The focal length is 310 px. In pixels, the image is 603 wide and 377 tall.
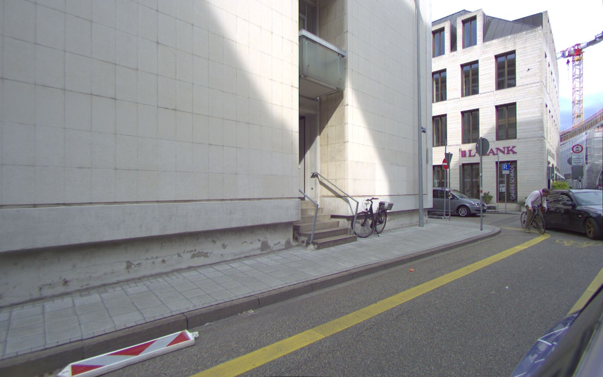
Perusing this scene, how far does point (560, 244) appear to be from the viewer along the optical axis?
819 centimetres

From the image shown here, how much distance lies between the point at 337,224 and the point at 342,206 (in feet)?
1.79

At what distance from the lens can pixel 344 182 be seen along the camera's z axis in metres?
8.91

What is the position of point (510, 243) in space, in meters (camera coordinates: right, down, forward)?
(5.94, 1.56, 8.71)

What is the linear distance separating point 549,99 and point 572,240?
61.4 feet

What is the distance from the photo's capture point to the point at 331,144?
922cm

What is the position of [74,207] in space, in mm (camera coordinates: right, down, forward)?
(-3056, 298, 4278)

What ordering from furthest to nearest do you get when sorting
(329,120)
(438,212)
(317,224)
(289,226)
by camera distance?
(438,212) > (329,120) > (317,224) > (289,226)

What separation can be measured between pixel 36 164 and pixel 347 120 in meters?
6.93

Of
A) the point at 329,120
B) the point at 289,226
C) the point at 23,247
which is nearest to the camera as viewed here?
the point at 23,247

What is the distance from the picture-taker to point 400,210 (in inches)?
437

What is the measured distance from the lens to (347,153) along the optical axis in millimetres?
8835

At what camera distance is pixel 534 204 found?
10663 millimetres

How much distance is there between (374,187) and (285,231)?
12.4ft

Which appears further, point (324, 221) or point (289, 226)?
point (324, 221)

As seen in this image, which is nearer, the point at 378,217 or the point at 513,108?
the point at 378,217

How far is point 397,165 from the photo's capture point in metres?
10.8

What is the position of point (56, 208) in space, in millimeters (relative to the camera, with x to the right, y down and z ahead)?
(-3190, 295, 4130)

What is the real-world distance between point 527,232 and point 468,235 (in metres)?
2.62

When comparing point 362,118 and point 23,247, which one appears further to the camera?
point 362,118

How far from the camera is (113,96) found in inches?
183

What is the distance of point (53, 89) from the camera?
414 centimetres

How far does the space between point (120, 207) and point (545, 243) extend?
10178 millimetres
